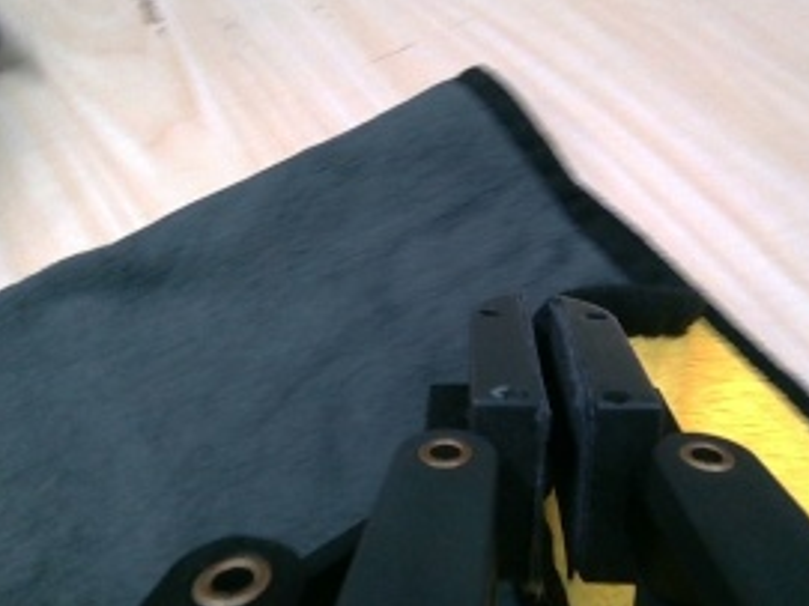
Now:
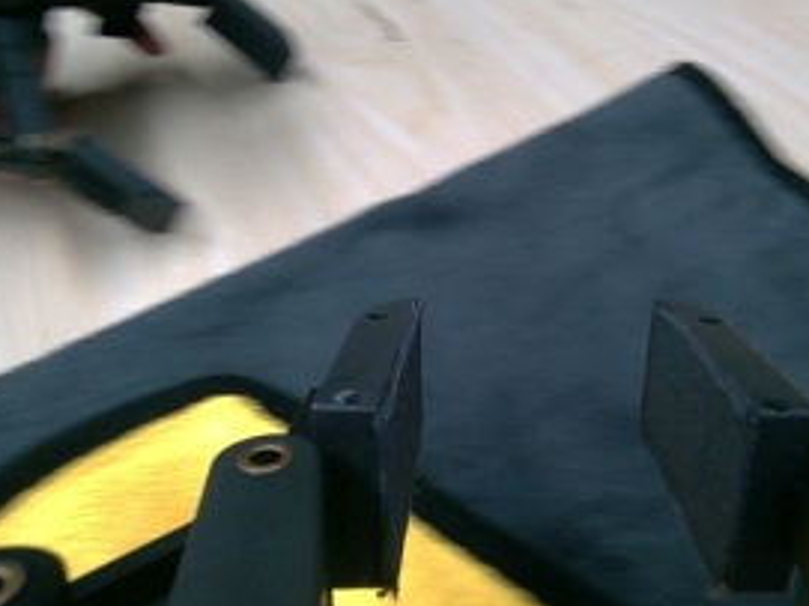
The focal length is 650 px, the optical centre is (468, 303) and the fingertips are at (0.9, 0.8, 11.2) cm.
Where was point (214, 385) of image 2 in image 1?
out of view
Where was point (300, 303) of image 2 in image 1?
out of view
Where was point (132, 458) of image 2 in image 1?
out of view
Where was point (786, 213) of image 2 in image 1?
[578, 269]
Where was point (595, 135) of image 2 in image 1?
[360, 163]
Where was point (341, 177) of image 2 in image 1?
[48, 211]
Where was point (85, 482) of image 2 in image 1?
out of view
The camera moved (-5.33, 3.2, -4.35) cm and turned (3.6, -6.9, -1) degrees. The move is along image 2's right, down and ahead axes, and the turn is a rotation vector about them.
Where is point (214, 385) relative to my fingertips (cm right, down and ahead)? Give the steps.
In image 1: out of view, so can't triangulate
Estimated depth: about 18.1 cm
Right of the camera = (x - centre x) * depth / focal length = (214 - 468) * 18.1 / 650 = -7.1 cm
Down from the camera = (y - centre y) * depth / focal length = (385 - 303) * 18.1 / 650 = 2.3 cm
Offset = (right, down, depth) - fingertips = (-7.1, 2.3, 18.1) - (0.9, 0.8, 11.2) = (-8.0, 1.5, 6.9) cm
Between the fingers? no
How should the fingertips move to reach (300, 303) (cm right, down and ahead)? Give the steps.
In image 1: out of view, so can't triangulate
Estimated depth: about 20.7 cm
Right of the camera = (x - centre x) * depth / focal length = (300 - 468) * 20.7 / 650 = -5.4 cm
Down from the camera = (y - centre y) * depth / focal length = (303 - 303) * 20.7 / 650 = 0.0 cm
Offset = (right, down, depth) - fingertips = (-5.4, 0.0, 20.7) - (0.9, 0.8, 11.2) = (-6.3, -0.8, 9.5) cm
Between the fingers? no
